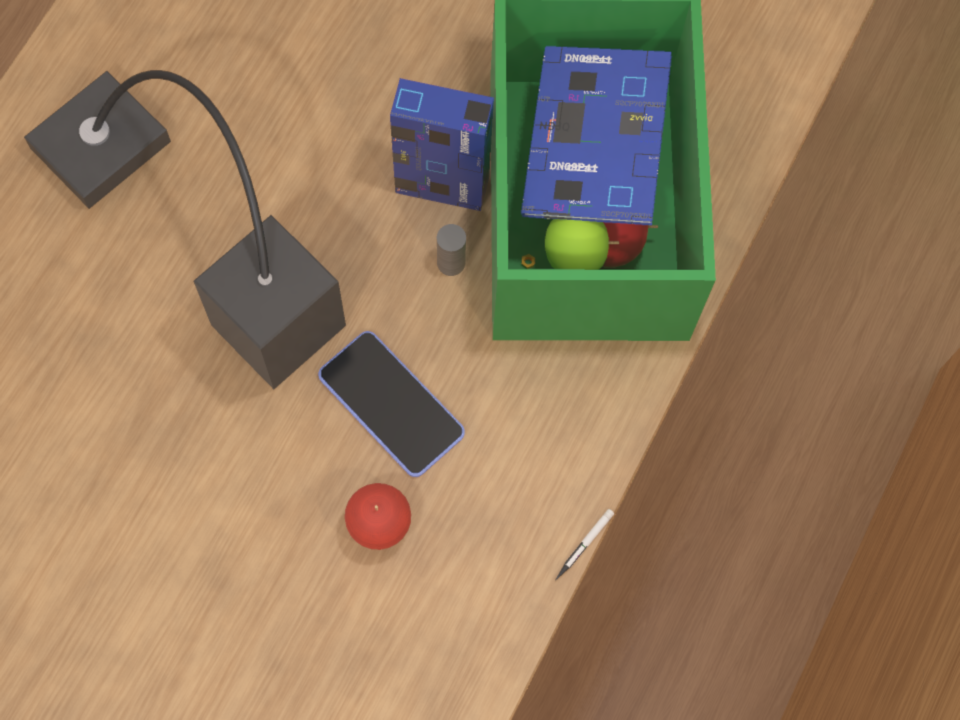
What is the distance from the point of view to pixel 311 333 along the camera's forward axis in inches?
62.80

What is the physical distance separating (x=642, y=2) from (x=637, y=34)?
0.062m

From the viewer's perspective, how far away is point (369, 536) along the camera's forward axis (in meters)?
1.545

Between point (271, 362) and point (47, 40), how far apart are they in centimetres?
47.3

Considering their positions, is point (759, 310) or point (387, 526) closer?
point (387, 526)

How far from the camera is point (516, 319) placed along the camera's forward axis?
1601 mm

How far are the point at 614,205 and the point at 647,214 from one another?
0.108ft

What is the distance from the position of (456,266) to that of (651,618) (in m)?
1.027

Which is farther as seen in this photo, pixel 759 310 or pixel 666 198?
pixel 759 310

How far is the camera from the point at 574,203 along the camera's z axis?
5.132 ft

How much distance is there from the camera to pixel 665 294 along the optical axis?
5.044ft

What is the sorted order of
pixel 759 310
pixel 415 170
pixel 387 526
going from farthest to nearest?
pixel 759 310, pixel 415 170, pixel 387 526

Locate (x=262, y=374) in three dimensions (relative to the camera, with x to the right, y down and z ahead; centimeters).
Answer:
(-21.5, 1.4, 162.2)

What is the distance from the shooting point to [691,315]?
1592mm

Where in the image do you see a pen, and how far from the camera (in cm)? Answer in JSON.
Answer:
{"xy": [586, 542], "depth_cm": 158.9}

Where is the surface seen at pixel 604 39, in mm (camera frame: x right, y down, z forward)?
(126, -325, 1664)

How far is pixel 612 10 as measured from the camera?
5.282ft

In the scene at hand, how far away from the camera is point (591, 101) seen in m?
1.599

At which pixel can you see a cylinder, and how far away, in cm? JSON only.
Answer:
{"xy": [451, 249], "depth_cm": 161.8}
